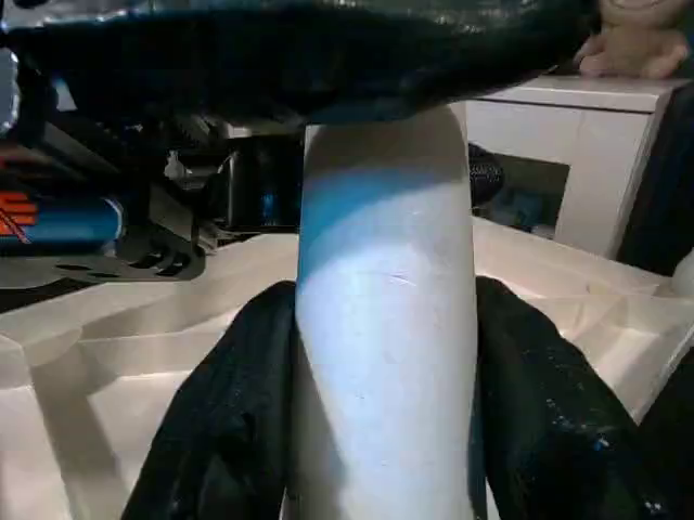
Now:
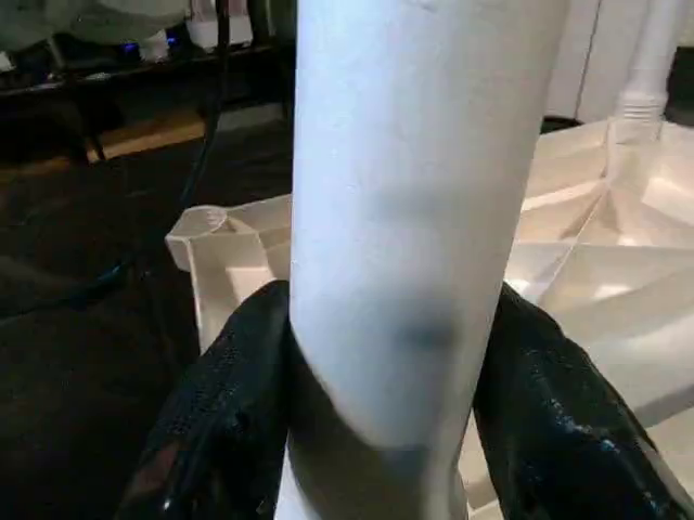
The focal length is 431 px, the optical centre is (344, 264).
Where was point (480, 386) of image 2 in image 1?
on the gripper
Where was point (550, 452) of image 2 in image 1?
on the gripper
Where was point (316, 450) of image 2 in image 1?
moved
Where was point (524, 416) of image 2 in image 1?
on the gripper
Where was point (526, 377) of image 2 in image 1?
on the gripper
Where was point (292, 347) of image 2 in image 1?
on the gripper
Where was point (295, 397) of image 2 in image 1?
on the gripper
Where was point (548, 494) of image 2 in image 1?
on the gripper
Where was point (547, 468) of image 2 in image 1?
on the gripper
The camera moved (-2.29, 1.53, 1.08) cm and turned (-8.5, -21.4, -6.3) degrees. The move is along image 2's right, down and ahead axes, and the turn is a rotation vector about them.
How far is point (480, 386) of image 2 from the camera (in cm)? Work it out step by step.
Match in image 1: it moves with the camera, so can't triangulate
Depth: about 8.5 cm
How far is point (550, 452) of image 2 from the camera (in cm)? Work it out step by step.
Match in image 1: it moves with the camera, so can't triangulate
Depth: about 6.7 cm
